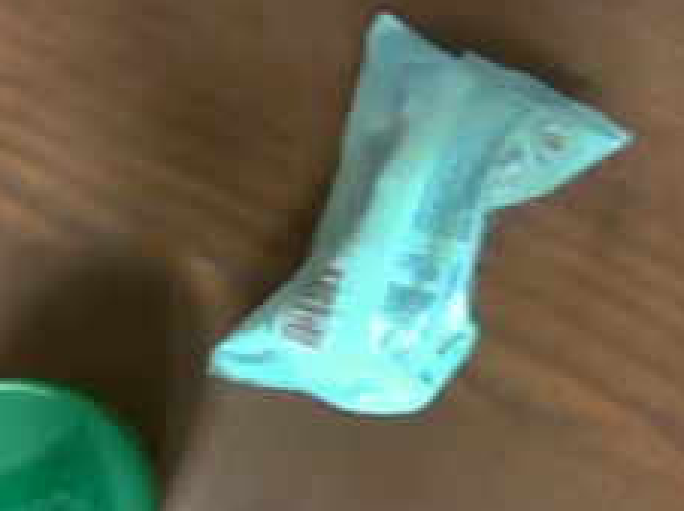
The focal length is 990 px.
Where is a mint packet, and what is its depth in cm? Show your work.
Pixel: (467, 137)
Edges: (342, 406), (507, 69)
Apparent span = sqrt((507 - 342)**2 + (406 - 69)**2) = 375 px
Real span ~ 10.8 cm
Distance from the camera = focal length * real span / apparent span = 990 * 10.8 / 375 = 28.5 cm
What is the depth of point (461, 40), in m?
0.33
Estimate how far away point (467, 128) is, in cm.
27.0
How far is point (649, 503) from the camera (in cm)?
31.8
